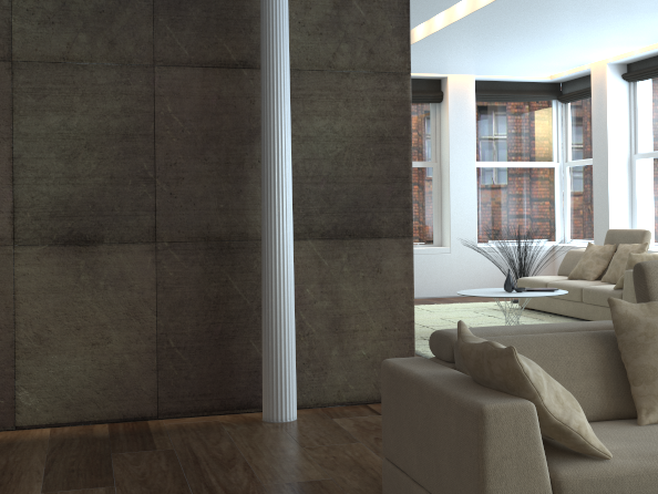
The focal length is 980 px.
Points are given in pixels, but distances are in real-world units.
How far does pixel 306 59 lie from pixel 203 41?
610mm

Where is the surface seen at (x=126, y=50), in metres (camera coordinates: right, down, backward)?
(-1.14, -1.11, -5.56)

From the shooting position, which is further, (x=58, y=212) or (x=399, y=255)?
(x=399, y=255)

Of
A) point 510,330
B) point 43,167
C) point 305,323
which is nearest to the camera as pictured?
point 510,330

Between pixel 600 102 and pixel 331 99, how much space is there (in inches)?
288

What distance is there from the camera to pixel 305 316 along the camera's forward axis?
585 cm

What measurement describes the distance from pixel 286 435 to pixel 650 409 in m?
2.26

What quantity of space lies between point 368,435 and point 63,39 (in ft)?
8.94

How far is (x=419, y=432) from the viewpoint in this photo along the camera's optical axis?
11.0 ft

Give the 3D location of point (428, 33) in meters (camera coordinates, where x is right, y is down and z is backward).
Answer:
(1.03, -2.22, -10.12)

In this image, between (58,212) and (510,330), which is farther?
(58,212)

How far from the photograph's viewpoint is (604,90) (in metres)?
12.1

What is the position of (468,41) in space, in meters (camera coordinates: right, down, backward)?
(1.50, -2.22, -10.47)

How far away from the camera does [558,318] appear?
1025 cm

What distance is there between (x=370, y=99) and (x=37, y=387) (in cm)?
251

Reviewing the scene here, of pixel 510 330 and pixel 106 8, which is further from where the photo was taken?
pixel 106 8

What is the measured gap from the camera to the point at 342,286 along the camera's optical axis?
590 cm

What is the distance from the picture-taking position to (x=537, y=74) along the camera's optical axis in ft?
42.8

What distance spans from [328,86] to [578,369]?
2841 millimetres

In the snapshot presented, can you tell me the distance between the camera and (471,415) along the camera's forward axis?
9.52 ft

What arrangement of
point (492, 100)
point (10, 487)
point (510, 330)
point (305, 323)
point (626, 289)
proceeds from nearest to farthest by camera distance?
1. point (510, 330)
2. point (10, 487)
3. point (305, 323)
4. point (626, 289)
5. point (492, 100)

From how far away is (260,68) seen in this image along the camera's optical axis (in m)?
5.74

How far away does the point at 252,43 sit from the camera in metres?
5.73
